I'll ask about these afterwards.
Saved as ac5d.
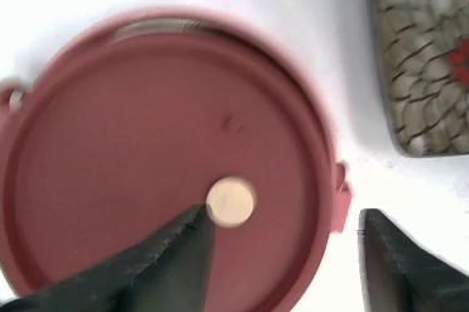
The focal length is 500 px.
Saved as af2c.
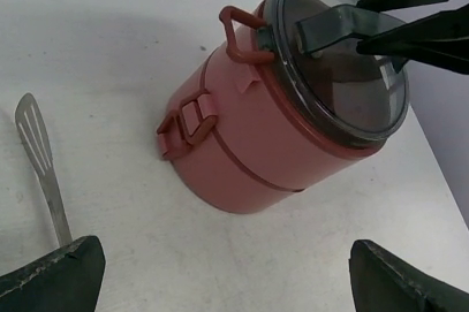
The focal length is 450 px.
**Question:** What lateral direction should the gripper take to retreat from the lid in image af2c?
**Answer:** left

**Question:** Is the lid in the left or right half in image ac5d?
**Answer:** left

